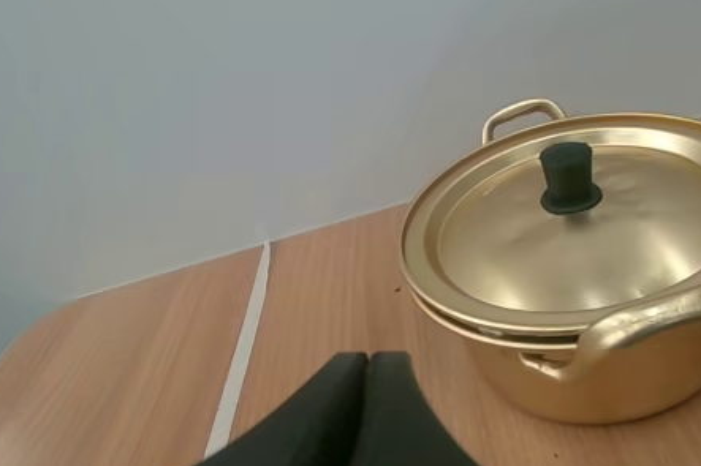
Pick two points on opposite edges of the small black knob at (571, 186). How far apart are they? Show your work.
Actual size ≈ 3.2 cm
Edges: (570, 142), (572, 213)
Apparent size = sqrt((572 - 570)^2 + (213 - 142)^2) = 71 px
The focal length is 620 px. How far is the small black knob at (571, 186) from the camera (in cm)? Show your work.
Distance from the camera = focal length * actual size / apparent size = 620 * 3.2 / 71 = 27.9 cm
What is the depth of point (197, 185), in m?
0.481
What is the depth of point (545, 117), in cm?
47.5
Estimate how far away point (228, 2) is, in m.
0.414
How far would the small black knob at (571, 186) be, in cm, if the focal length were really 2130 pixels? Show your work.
Distance from the camera = focal length * actual size / apparent size = 2130 * 3.2 / 71 = 96.0 cm
